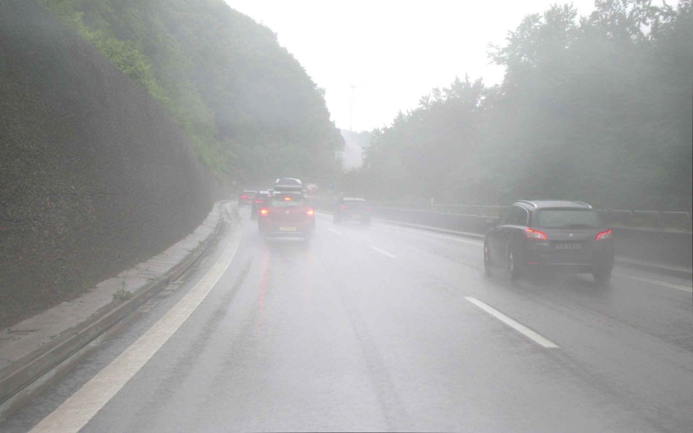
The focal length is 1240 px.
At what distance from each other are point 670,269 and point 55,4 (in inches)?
586

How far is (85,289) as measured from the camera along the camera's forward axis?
51.6 ft

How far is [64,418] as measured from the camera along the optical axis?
8438 millimetres

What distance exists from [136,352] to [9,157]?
11.4 ft

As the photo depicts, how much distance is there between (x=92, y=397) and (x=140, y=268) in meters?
12.3

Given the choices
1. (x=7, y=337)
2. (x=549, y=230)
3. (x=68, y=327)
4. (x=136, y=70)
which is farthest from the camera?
(x=136, y=70)

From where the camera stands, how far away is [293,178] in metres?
36.5

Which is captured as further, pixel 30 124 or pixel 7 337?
pixel 30 124

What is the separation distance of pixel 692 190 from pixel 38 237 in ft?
168

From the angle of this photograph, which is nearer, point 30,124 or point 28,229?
point 28,229

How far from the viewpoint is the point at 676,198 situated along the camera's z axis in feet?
202

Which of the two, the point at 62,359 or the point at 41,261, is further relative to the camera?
the point at 41,261

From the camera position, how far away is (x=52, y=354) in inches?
435

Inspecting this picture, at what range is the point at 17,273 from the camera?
12918 millimetres

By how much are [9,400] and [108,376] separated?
1293 millimetres

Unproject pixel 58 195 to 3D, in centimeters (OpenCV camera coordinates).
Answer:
(-374, -22, 1621)

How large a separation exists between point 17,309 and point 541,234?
1028cm

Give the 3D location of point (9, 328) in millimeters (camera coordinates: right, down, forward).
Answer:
(-3328, 1148, 12282)

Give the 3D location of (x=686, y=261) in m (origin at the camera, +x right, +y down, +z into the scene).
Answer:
(7.11, 1.02, 25.70)

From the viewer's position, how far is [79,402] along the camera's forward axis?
906 cm

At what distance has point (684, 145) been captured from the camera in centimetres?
5609

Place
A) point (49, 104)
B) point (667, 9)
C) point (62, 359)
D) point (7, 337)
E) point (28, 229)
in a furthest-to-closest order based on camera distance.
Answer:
point (667, 9) → point (49, 104) → point (28, 229) → point (7, 337) → point (62, 359)

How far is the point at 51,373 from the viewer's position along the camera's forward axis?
33.1ft
